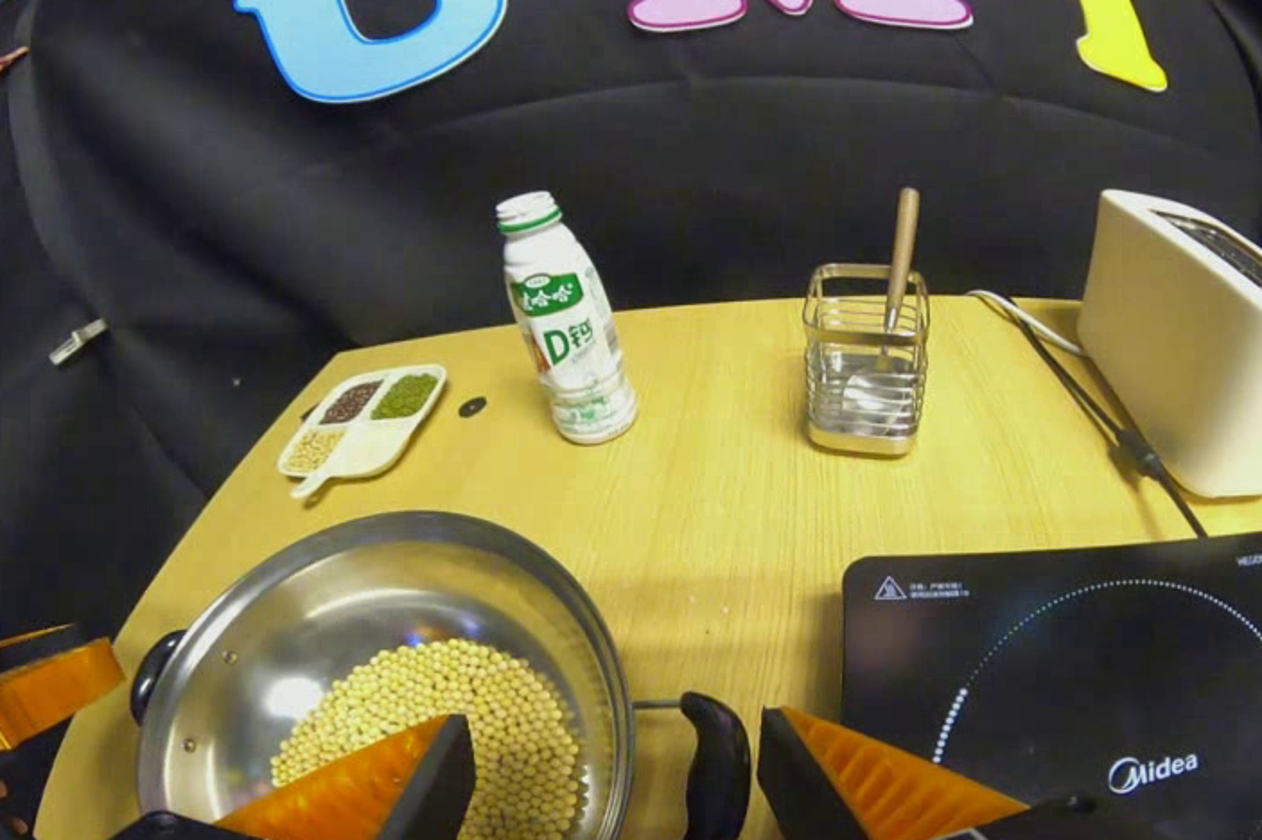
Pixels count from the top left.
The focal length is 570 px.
Where in the image do you see the black induction cooktop, and how far from the camera (in centimeters)?
(1072, 661), 16.8 centimeters
Can the camera see the white bottle right now? Return a boolean.
True
At which pixel can you see a wooden stick, and how far away, in centimeters?
(905, 239), 32.9 centimeters
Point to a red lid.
I don't see a red lid.
